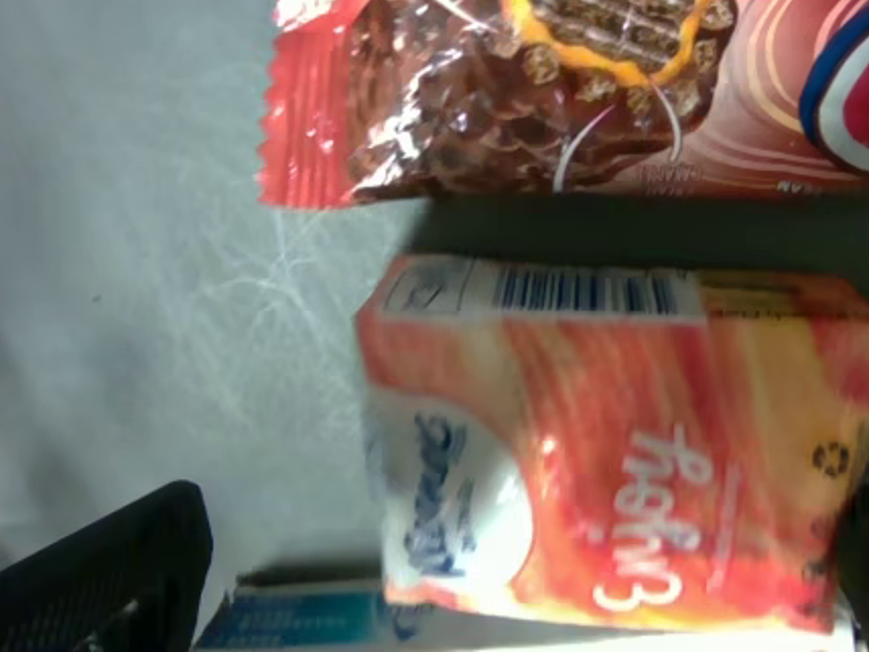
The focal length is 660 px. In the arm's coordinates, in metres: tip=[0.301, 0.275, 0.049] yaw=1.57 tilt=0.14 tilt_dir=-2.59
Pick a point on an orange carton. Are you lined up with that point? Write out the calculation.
Orange carton: pixel (634, 460)
Going straight down, the gripper lands at: (510, 520)
Error right in the picture ≈ 0.017 m
Error up in the picture ≈ 0.012 m
Picture right, in the arm's axes = (cos(yaw), sin(yaw)) = (cos(1.57), sin(1.57)) = (0.001, 1.000)
Picture up, in the arm's axes = (-sin(yaw), cos(yaw)) = (-1.000, 0.001)
Move = error right * picture right + error up * picture up = 0.017 * (0.001, 1.000) + 0.012 * (-1.000, 0.001) = (-0.012, 0.017) m
New position = tip + move = (0.301, 0.275) + (-0.012, 0.017) = (0.289, 0.292) m
Distance to move = sqrt((-0.012)^2 + 0.017^2) = 0.021 m
Lined up (within 0.02 m)? 0.021 >= 0.02, so no
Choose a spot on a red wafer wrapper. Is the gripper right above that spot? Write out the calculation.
Red wafer wrapper: pixel (715, 43)
Going straight down, the gripper lands at: (510, 520)
Error right in the picture ≈ 0.025 m
Error up in the picture ≈ 0.065 m
Picture right, in the arm's axes = (cos(yaw), sin(yaw)) = (cos(1.57), sin(1.57)) = (0.001, 1.000)
Picture up, in the arm's axes = (-sin(yaw), cos(yaw)) = (-1.000, 0.001)
Move = error right * picture right + error up * picture up = 0.025 * (0.001, 1.000) + 0.065 * (-1.000, 0.001) = (-0.065, 0.025) m
New position = tip + move = (0.301, 0.275) + (-0.065, 0.025) = (0.236, 0.300) m
Distance to move = sqrt((-0.065)^2 + 0.025^2) = 0.070 m
Lined up (within 0.02 m)? 0.070 >= 0.02, so no
